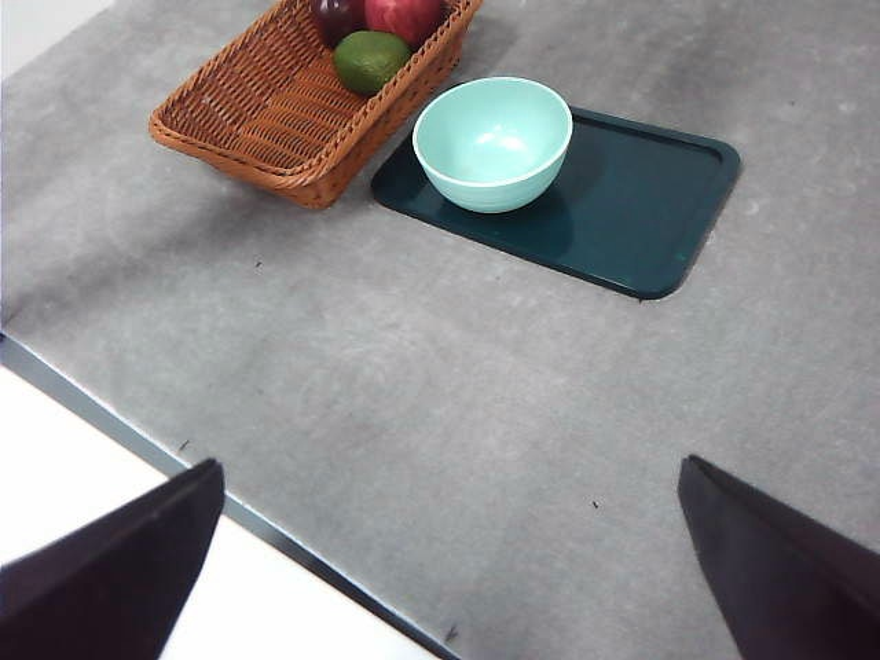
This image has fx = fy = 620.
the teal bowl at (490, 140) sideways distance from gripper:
right 3.2 cm
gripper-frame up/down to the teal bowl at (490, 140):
up 3.1 cm
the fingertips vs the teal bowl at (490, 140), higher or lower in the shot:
lower
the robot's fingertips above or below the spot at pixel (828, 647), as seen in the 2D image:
above
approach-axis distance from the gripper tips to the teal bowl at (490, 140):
43.1 cm
